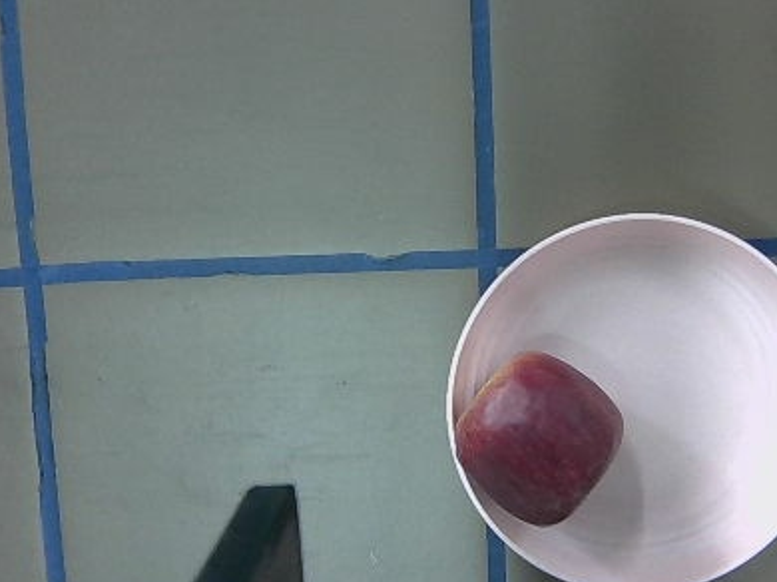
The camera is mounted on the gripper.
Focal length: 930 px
**Question:** Does the apple measure less than 0.033 m from side to side?
**Answer:** No.

